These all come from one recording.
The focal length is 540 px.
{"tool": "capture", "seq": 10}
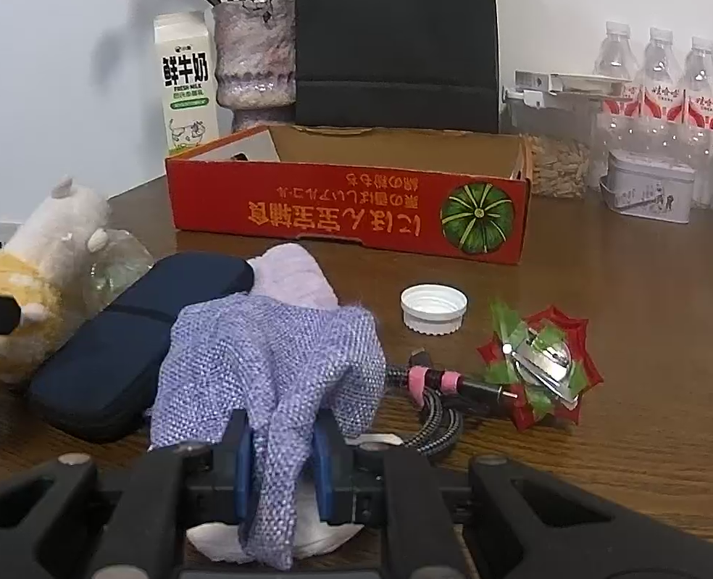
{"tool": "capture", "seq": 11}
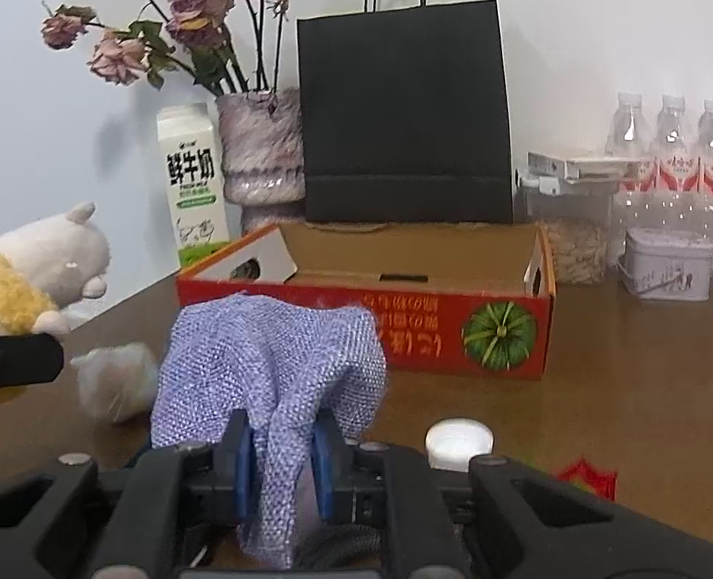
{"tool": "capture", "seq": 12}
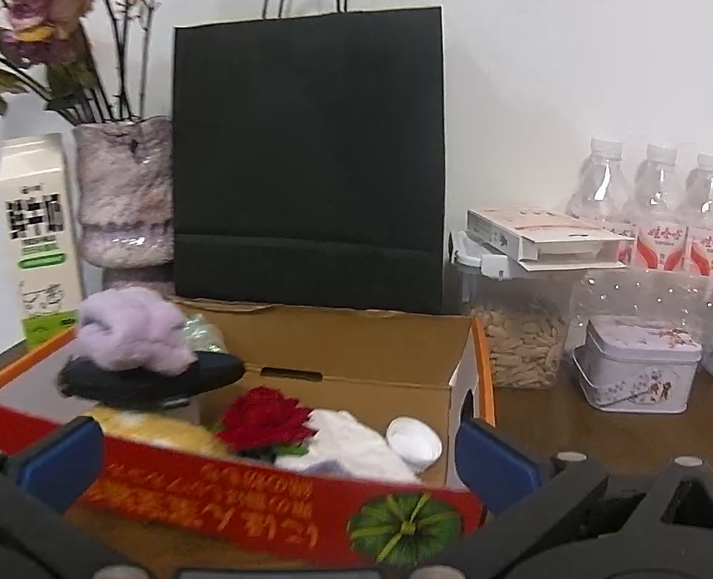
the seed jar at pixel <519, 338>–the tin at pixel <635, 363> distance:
0.107 m.
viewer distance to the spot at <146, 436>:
0.286 m.
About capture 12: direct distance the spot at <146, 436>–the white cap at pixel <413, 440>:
0.172 m.
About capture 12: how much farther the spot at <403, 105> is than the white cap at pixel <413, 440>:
0.056 m.
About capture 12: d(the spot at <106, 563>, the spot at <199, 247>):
0.450 m.
